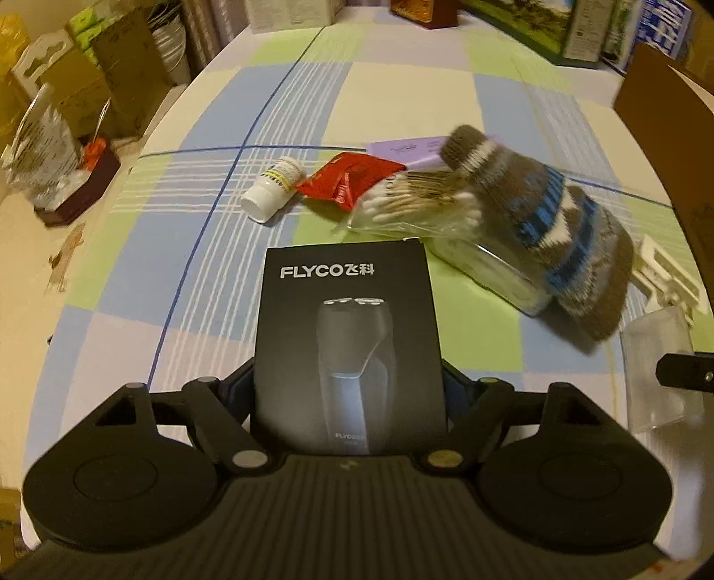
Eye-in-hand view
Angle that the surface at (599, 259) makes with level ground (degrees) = 16
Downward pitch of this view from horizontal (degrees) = 63
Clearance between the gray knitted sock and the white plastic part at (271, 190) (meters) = 0.101
